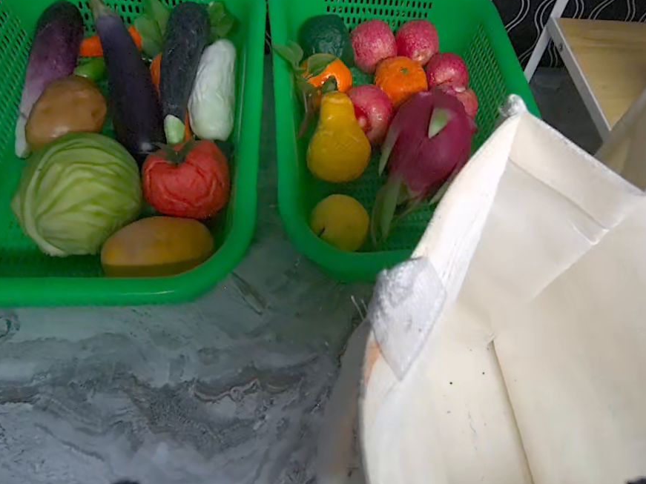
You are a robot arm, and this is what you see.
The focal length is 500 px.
Distance from camera: which is greater, the spot at [380, 63] or the spot at [528, 215]? Answer: the spot at [380, 63]
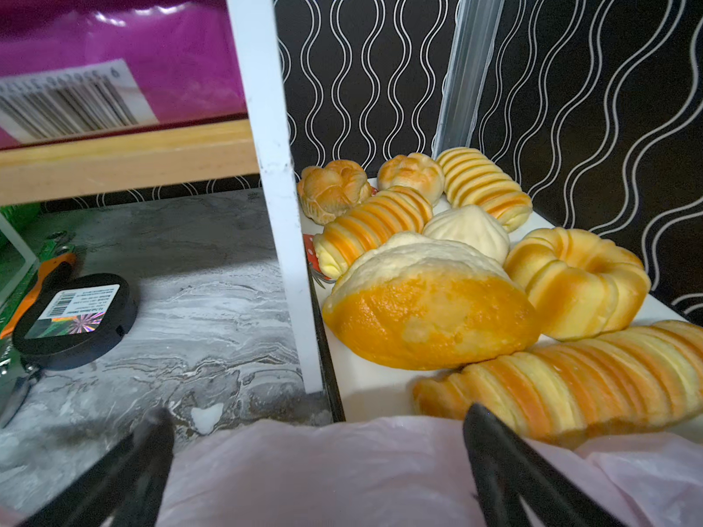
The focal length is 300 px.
Distance from camera: which is greater, the spot at [114, 411] or the spot at [202, 466]? Answer: the spot at [114, 411]
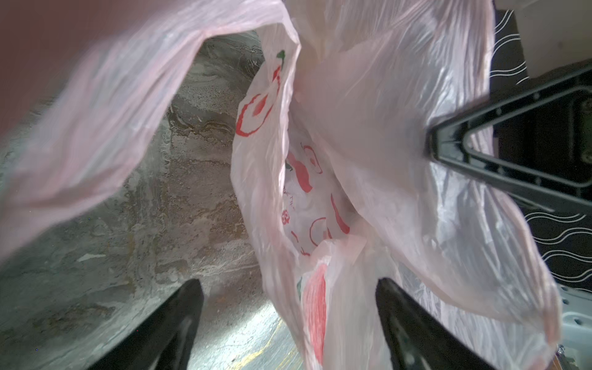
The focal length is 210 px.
Distance from camera: which is greater, the spot at [382, 57] or the spot at [143, 217]? Answer: the spot at [143, 217]
